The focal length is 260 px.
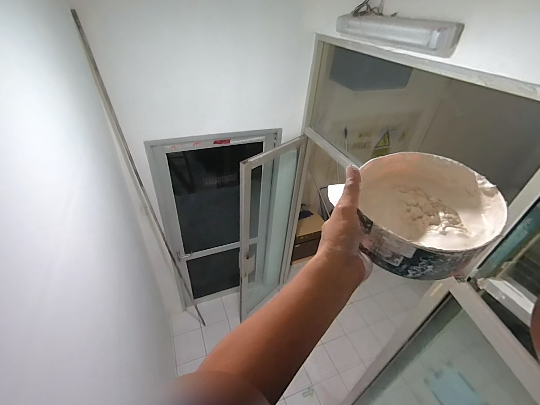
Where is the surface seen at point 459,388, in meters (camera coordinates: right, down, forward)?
(0.872, 0.854, 1.256)

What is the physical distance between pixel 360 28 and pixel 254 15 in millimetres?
664

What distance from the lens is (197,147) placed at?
72.85 inches

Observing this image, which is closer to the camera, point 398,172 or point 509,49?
point 398,172

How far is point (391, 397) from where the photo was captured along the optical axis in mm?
2199

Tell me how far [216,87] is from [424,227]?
1.660 meters

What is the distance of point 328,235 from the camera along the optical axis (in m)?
0.325

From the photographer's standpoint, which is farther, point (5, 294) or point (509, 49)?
point (509, 49)

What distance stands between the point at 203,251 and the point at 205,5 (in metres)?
1.870

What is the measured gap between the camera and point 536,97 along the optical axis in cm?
79.1

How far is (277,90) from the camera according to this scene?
1814mm

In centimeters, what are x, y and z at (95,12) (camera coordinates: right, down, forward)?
(-81.3, -88.5, 116.2)

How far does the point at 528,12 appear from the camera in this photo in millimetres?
721

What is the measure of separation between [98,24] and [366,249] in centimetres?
155.5

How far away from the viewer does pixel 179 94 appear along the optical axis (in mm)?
1612

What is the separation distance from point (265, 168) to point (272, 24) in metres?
1.004

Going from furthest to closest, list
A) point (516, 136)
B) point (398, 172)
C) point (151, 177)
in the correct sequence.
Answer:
1. point (151, 177)
2. point (516, 136)
3. point (398, 172)

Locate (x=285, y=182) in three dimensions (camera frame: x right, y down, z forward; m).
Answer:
(0.130, -0.180, 2.237)

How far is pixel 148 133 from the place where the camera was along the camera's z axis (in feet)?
5.293

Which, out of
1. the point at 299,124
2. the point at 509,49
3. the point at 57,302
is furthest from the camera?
the point at 299,124

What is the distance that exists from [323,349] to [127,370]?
2010 millimetres

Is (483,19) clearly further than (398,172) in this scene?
Yes

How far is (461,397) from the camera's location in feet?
4.112
